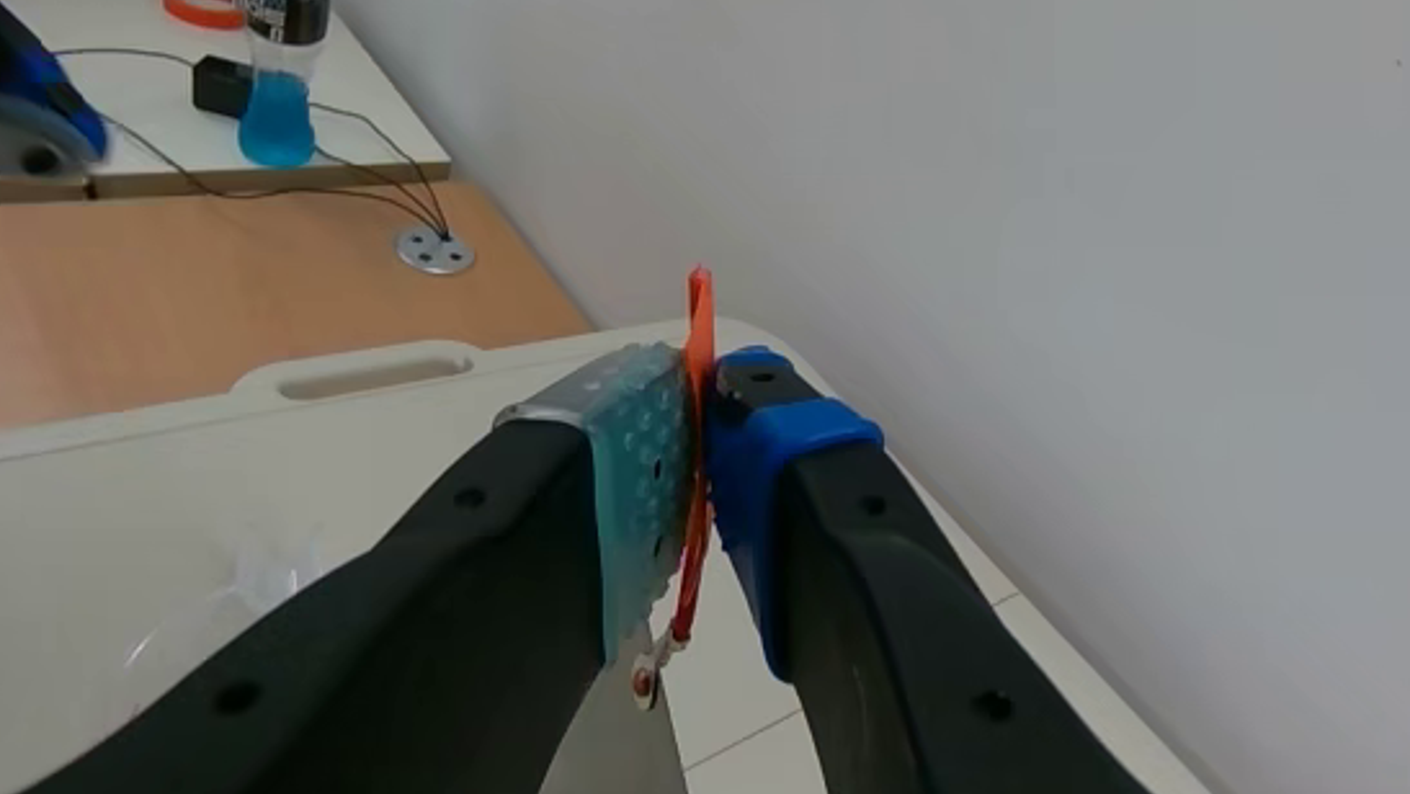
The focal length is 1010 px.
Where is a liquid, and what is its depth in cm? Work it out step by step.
Location: (277, 127)
Endpoints: (278, 73), (278, 166)
Span in pixels = 166 - 73 = 93 px
True span ≈ 9.1 cm
Distance = focal length · true span / span in pixels = 1010 · 9.1 / 93 = 98.8 cm
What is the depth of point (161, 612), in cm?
40.6
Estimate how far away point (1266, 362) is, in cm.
55.2
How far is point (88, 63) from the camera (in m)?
1.01
